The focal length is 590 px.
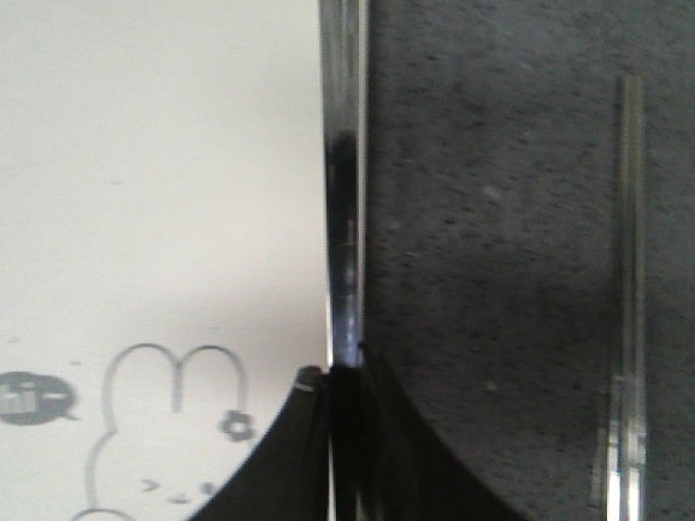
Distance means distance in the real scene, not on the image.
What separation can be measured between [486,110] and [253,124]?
8.5 cm

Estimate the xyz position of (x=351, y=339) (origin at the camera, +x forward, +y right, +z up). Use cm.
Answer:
(12.0, 0.1, -1.6)

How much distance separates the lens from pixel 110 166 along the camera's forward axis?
209 millimetres

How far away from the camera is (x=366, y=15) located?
21.7 cm

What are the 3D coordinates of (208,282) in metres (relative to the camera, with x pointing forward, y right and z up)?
(0.209, -0.049, -0.008)

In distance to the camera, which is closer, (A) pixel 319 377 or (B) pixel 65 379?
(A) pixel 319 377

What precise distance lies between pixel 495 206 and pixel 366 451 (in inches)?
5.96

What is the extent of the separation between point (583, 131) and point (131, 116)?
16.4 cm

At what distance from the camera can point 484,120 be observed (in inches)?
8.60

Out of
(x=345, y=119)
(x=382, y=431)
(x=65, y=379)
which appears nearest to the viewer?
(x=382, y=431)

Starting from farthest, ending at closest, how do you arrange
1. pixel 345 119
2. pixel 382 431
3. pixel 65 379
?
pixel 65 379 → pixel 345 119 → pixel 382 431

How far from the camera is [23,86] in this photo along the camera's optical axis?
0.682 feet

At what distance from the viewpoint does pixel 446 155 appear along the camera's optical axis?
0.712 ft

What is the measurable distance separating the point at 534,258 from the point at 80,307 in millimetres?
162

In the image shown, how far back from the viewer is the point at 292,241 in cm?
21.1

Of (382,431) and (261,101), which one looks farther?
(261,101)

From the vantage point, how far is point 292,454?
3.19 inches

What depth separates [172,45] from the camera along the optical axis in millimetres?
211

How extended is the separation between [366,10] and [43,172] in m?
0.129

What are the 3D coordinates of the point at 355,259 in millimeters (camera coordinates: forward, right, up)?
(123, 2, 0)

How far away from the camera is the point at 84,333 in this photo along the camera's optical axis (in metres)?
0.206

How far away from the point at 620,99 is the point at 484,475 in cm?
14.6

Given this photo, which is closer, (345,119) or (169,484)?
(345,119)
